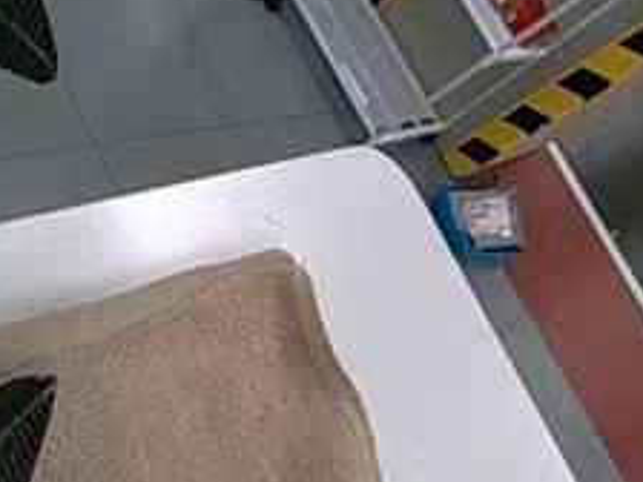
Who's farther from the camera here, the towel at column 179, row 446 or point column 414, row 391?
Point column 414, row 391

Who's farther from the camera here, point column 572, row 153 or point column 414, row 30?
Point column 572, row 153

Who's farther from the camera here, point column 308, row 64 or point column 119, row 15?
Point column 308, row 64

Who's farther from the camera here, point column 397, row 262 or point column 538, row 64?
Point column 538, row 64

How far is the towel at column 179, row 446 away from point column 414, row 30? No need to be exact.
2.0 m

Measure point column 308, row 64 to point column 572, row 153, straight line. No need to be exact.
1.6 m

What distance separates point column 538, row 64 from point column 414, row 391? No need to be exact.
1.7 m

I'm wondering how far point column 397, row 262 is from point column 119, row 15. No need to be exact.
1.3 m

